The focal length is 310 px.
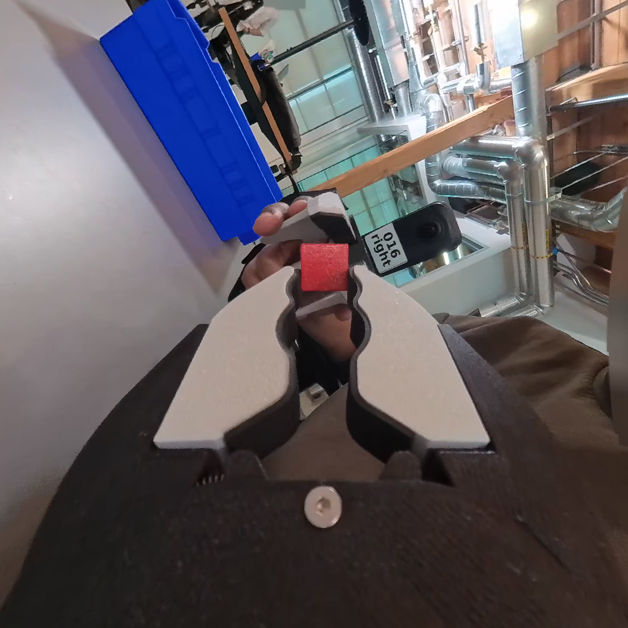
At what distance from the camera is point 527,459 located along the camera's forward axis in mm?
60

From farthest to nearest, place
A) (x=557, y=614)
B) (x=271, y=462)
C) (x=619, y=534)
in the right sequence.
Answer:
1. (x=271, y=462)
2. (x=619, y=534)
3. (x=557, y=614)

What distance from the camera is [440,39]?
3.531 metres

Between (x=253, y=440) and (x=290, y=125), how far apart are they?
1795 millimetres

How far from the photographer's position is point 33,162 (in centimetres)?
19.6

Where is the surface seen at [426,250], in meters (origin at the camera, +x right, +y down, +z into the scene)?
(0.102, -0.058, 0.271)

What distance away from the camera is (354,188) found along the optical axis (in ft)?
9.375

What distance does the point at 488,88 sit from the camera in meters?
2.503

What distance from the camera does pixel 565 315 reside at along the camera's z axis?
291.9cm

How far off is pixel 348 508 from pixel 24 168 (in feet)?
0.825

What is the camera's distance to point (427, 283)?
328.2 centimetres

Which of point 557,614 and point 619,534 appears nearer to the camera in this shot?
point 557,614

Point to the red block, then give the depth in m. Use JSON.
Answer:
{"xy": [324, 267], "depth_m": 0.132}

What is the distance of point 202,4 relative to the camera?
3.163 m

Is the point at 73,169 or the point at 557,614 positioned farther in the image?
the point at 73,169

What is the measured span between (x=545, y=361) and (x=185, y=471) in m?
0.371

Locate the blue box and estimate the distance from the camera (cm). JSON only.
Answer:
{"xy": [190, 111], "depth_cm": 38.5}

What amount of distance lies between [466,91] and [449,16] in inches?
73.64

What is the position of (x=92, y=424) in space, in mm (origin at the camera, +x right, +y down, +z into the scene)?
(-110, 54, 166)
